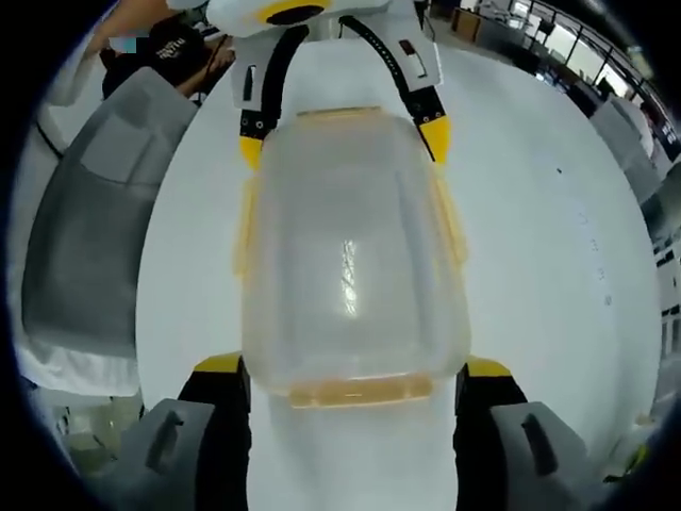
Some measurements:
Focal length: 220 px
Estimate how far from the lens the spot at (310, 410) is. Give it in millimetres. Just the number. 140
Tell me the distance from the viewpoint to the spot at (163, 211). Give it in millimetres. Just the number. 203
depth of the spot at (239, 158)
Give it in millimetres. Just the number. 219
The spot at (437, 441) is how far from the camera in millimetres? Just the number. 126
